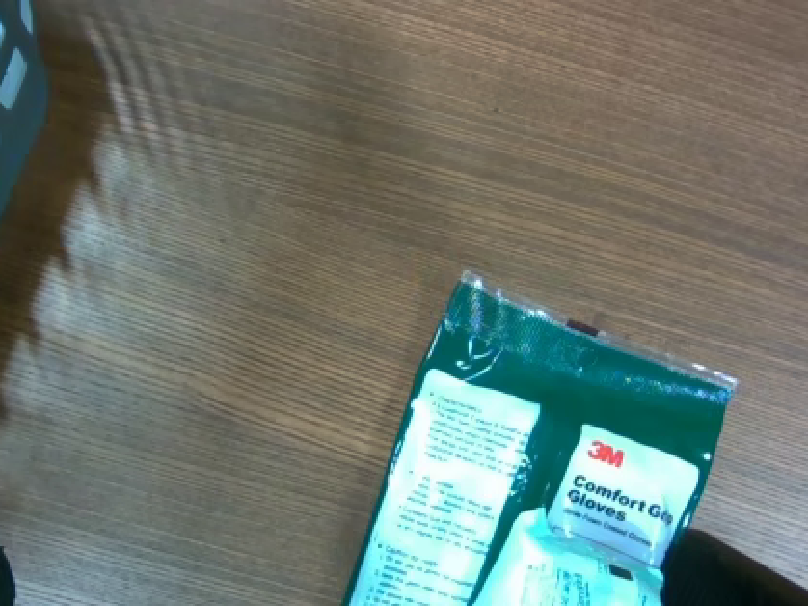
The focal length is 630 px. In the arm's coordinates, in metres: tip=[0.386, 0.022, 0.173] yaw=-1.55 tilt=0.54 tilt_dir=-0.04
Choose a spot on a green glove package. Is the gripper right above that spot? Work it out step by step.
Green glove package: at (562, 423)
Spot straight below the gripper: (321, 459)
Gap right in the image ~ 0.104 m
Gap up in the image ~ 0.017 m
Image right, in the arm's axes = (cos(yaw), sin(yaw)) = (cos(-1.55), sin(-1.55)) = (0.021, -1.000)
Image up, in the arm's axes = (-sin(yaw), cos(yaw)) = (1.000, 0.021)
Move = gap right * image right + gap up * image up = 0.104 * (0.021, -1.000) + 0.017 * (1.000, 0.021) = (0.019, -0.104) m
Target = tip + move = (0.386, 0.022) + (0.019, -0.104) = (0.405, -0.082) m
Distance to move = sqrt(0.019**2 + (-0.104)**2) = 0.106 m
Lined up (within 0.02 m)? 0.106 >= 0.02, so no
